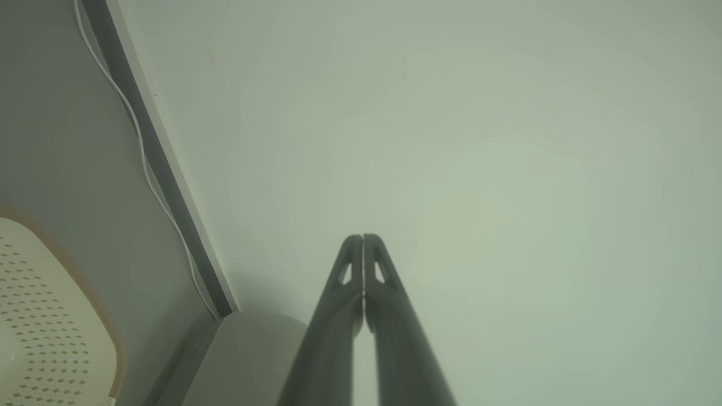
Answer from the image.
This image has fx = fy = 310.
**Find how much deeper point (460, 393) is than the basket at (35, 306) in this image. Report lengths in cm. No need to be exact. Number only.**
67

**Which sits further from the lens, point (269, 253) or point (535, 7)?**
point (269, 253)

**Depth to point (174, 348), please. Report lengths in cm. No need to be exact. Number only.**
73

**Which lies at the greater depth: point (40, 35) or point (106, 237)?**
point (106, 237)

**How far from the camera would you say point (265, 45) is, in cm? No need to be exact. Number only.**
58

**Compute the norm of the vector from the basket at (35, 306) to point (265, 45). Report lengths in cm. No need to be exact. Number only.**
53

